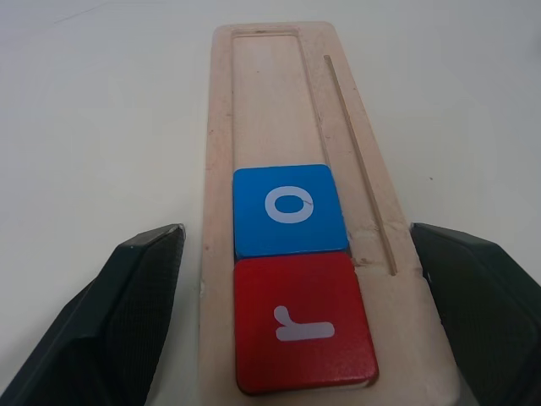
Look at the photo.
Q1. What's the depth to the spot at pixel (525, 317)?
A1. around 0.059 meters

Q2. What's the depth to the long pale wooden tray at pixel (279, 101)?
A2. around 0.129 meters

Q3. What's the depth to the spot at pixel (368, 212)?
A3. around 0.098 meters

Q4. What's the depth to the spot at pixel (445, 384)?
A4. around 0.071 meters

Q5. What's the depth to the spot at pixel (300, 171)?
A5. around 0.102 meters

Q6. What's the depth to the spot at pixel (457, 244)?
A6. around 0.077 meters

